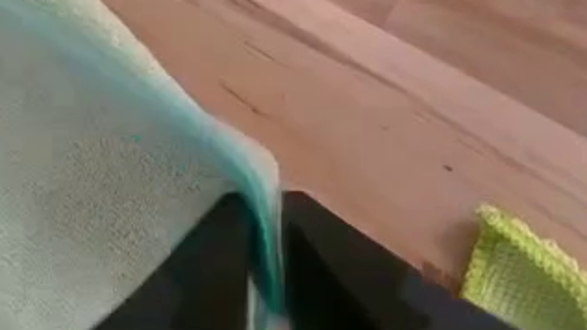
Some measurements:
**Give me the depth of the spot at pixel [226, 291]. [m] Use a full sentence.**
The camera is separated from the spot at pixel [226, 291] by 0.070 m.

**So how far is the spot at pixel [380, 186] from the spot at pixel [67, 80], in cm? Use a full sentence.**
The actual distance between the spot at pixel [380, 186] and the spot at pixel [67, 80] is close to 9.6 cm.

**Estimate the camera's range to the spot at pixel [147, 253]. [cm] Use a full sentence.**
Measured from the camera, the spot at pixel [147, 253] is 18.1 cm away.

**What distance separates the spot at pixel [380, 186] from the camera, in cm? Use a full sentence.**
Looking through the camera, the spot at pixel [380, 186] is about 15.8 cm away.

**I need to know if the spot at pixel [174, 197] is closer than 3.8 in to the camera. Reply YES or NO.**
NO

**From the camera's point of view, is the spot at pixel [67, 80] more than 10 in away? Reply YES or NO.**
NO

